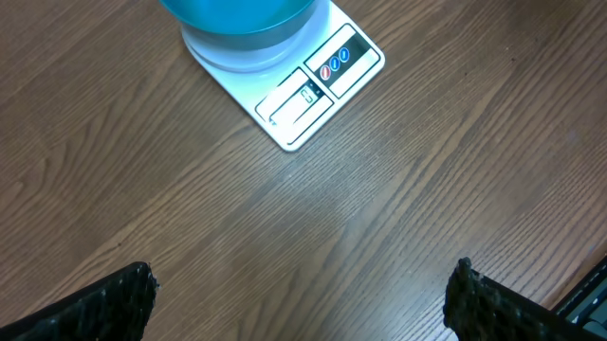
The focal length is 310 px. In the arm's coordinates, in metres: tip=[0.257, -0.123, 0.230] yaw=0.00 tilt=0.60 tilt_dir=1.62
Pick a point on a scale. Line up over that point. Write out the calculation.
Scale: at (291, 80)
Going straight down, the gripper lands at: (311, 234)
Offset right in the image ≈ -0.022 m
Offset up in the image ≈ 0.162 m
Image right, in the arm's axes = (cos(yaw), sin(yaw)) = (cos(0.00), sin(0.00)) = (1.000, 0.000)
Image up, in the arm's axes = (-sin(yaw), cos(yaw)) = (0.000, 1.000)
Move = offset right × image right + offset up × image up = -0.022 × (1.000, 0.000) + 0.162 × (0.000, 1.000) = (-0.022, 0.162) m
Target = tip + move = (0.257, -0.123) + (-0.022, 0.162) = (0.235, 0.039) m
Length of the move = √((-0.022)² + 0.162²) = 0.163 m
Lined up to begin with (within 0.02 m)? 0.163 ≥ 0.02, so no
